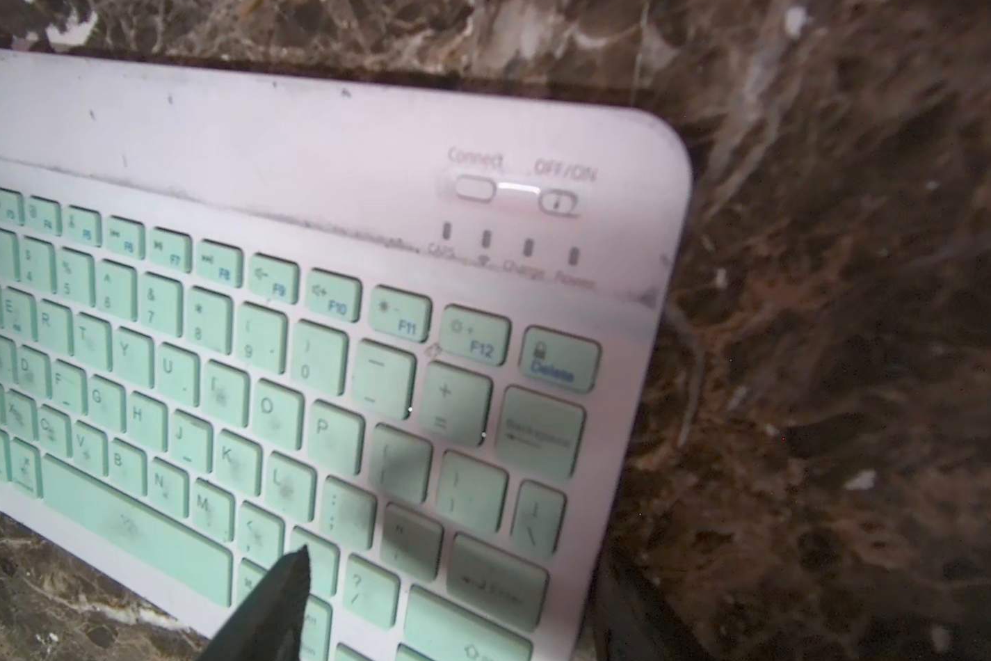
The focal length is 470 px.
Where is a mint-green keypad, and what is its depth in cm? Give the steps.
Pixel: (385, 366)
Endpoints: (377, 412), (390, 347)
Apparent size = √((390 - 377)² + (412 - 347)²) = 66 px
Physical size ≈ 1.3 cm
Distance from the camera = focal length · physical size / apparent size = 470 · 1.3 / 66 = 9.3 cm
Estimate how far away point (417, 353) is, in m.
0.09
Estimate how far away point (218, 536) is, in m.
0.12
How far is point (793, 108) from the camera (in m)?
0.07
